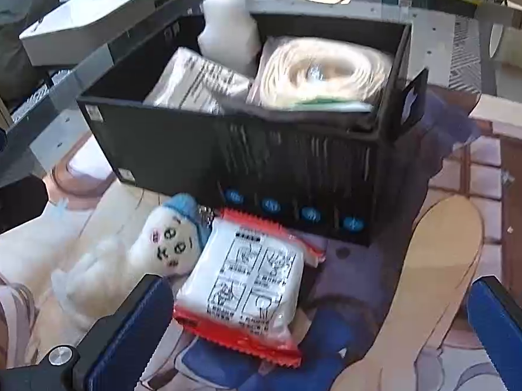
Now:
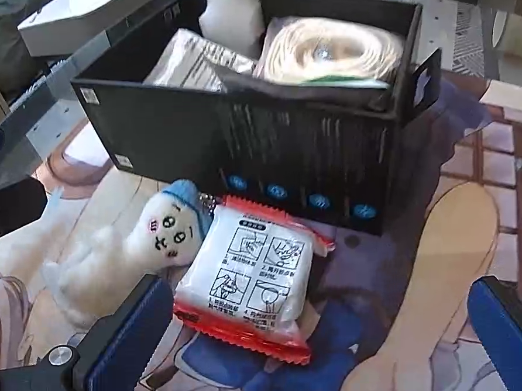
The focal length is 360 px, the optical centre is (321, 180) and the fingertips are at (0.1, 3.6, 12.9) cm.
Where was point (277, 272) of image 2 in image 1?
[271, 281]
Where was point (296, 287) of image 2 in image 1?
[288, 295]
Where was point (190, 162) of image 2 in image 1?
[189, 176]
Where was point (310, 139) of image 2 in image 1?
[301, 160]
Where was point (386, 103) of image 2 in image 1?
[372, 123]
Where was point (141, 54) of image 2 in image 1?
[143, 72]
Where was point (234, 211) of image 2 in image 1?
[231, 223]
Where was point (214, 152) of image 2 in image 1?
[212, 167]
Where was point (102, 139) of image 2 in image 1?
[105, 152]
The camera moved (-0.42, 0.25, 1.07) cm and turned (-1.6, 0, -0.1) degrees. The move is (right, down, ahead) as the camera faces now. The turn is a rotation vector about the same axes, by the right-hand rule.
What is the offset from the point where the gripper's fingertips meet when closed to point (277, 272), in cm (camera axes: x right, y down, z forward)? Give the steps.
Same point in image 1: (271, 281)
Lens distortion: small
With the camera's turn undone = (271, 281) rotated by (1.6, 0, 0.1) degrees = (271, 270)
Disparity in x = 271 − 277 = -6 px, too small to triangulate
Estimated depth ≈ 13.9 cm
Right of the camera = (x − centre x) × depth ÷ focal length = (277 − 321) × 13.9 ÷ 360 = -1.7 cm
Down from the camera = (y − centre y) × depth ÷ focal length = (272 − 180) × 13.9 ÷ 360 = 3.6 cm
From the fingertips = (right, down, depth) − fingertips = (-1.7, 3.6, 13.9) − (0.1, 3.6, 12.9) = (-1.8, 0.0, 1.0) cm
Would the fingertips close on that exact spot? maybe
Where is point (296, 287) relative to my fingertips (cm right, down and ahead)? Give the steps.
Same point in image 1: (288, 295)
Lens distortion: small
With the camera's turn undone = (288, 295) rotated by (1.6, 0, 0.1) degrees = (288, 284)
Disparity in x = 288 − 296 = -8 px, too small to triangulate
Estimated depth ≈ 13.5 cm
Right of the camera = (x − centre x) × depth ÷ focal length = (296 − 321) × 13.5 ÷ 360 = -0.9 cm
Down from the camera = (y − centre y) × depth ÷ focal length = (287 − 180) × 13.5 ÷ 360 = 4.0 cm
From the fingertips = (right, down, depth) − fingertips = (-0.9, 4.0, 13.5) − (0.1, 3.6, 12.9) = (-1.0, 0.4, 0.6) cm
Would the fingertips close on that exact spot? yes
